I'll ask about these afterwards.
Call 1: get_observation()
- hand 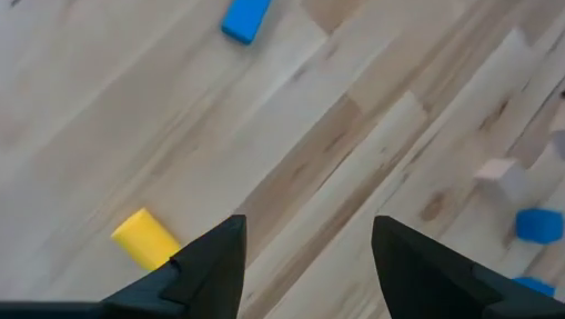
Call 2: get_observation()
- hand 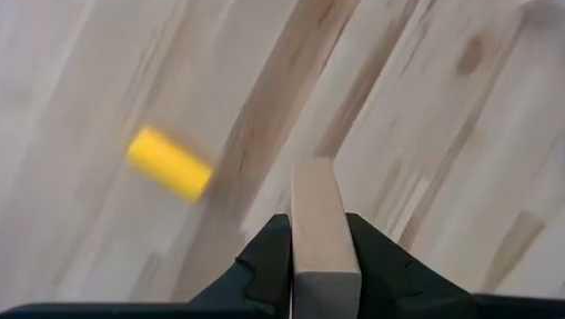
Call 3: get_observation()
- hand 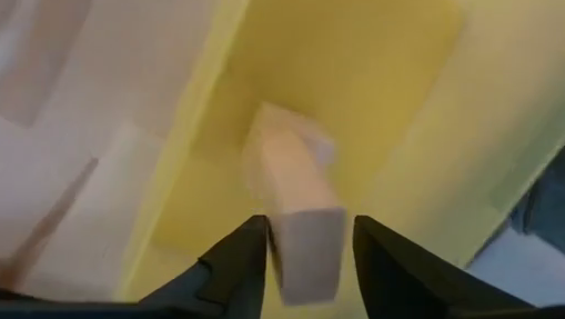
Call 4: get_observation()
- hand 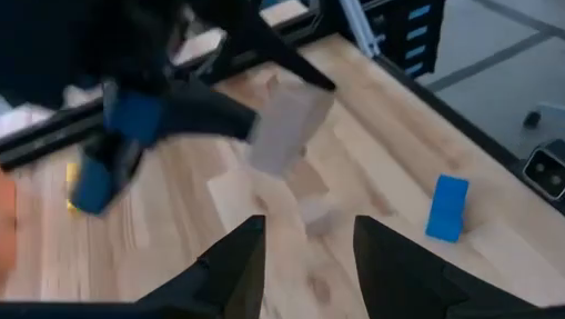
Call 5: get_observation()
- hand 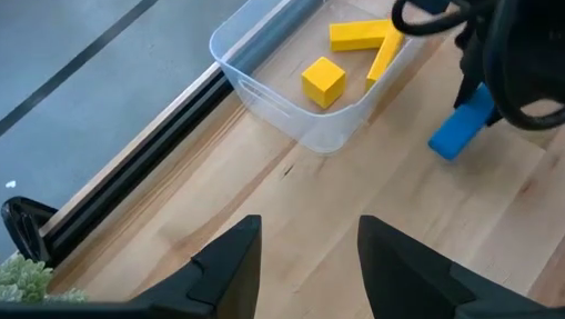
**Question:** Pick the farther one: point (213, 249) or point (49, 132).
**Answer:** point (49, 132)

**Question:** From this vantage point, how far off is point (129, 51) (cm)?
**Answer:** 170.2

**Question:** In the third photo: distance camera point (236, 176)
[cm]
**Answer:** 17.7

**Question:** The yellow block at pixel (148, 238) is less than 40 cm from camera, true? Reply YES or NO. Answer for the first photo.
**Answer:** YES.

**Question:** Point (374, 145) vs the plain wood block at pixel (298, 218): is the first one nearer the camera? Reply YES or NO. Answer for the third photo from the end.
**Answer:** NO.

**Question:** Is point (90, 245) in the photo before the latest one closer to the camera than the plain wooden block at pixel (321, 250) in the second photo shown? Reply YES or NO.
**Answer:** NO.

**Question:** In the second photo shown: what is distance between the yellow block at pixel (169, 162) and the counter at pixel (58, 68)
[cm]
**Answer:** 11.4

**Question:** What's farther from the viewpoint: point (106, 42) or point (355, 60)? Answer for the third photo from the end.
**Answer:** point (355, 60)

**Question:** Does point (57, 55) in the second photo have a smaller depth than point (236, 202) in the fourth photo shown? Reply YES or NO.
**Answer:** YES.

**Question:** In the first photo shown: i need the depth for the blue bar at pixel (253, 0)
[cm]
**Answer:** 27.8

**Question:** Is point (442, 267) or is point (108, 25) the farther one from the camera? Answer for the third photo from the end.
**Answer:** point (108, 25)

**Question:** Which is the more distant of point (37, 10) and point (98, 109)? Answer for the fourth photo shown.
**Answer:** point (98, 109)

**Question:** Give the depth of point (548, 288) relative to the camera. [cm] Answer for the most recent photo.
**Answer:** 26.3

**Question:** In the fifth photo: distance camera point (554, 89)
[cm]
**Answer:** 19.5

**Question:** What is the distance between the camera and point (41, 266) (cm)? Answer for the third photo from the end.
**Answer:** 17.1

